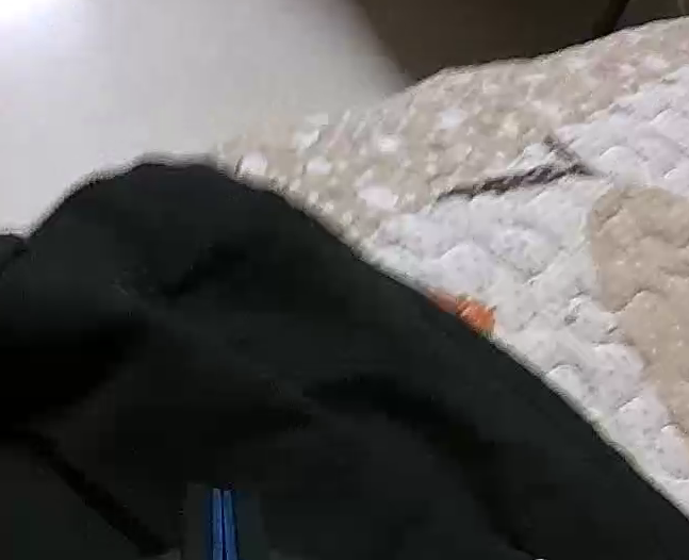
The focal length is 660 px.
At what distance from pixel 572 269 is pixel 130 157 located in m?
0.495

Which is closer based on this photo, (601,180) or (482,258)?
(482,258)

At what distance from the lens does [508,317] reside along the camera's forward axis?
0.597 ft

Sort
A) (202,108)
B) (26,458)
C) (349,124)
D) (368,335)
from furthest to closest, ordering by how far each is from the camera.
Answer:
(202,108) → (349,124) → (368,335) → (26,458)

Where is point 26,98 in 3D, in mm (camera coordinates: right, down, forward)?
(-316, -193, 598)

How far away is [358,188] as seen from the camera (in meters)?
0.211

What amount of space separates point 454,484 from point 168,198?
103mm

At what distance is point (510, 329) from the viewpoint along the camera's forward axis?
18.0 centimetres

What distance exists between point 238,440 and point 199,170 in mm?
83

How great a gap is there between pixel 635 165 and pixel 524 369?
0.111 m

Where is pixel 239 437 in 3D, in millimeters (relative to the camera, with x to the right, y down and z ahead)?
(-22, 33, 133)

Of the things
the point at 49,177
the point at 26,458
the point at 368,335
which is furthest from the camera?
the point at 49,177

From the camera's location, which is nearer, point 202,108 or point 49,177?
point 49,177

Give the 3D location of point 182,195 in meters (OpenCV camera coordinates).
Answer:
(-0.043, -0.023, 0.172)

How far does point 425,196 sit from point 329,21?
60.0 centimetres

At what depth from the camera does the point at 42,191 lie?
556 mm

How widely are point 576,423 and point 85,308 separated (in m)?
0.121

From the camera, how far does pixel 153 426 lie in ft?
0.428

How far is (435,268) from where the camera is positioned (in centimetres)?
18.8

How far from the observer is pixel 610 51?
0.296 metres

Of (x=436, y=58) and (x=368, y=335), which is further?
(x=436, y=58)

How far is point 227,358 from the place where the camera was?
0.135m

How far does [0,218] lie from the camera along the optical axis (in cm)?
53.4
